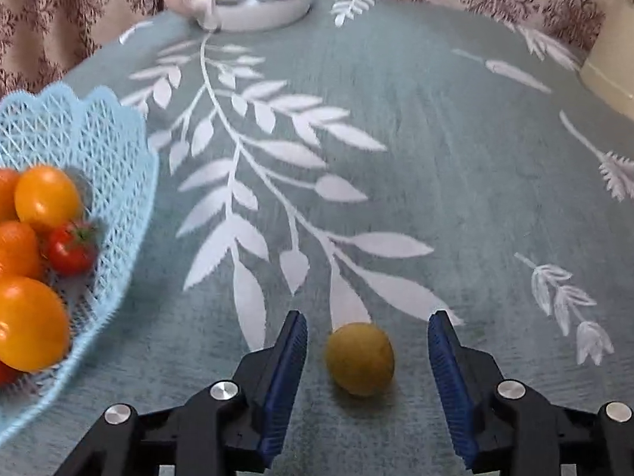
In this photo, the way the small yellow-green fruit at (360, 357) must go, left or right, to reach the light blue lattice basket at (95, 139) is left.
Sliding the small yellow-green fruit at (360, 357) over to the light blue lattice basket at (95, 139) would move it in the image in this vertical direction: up.
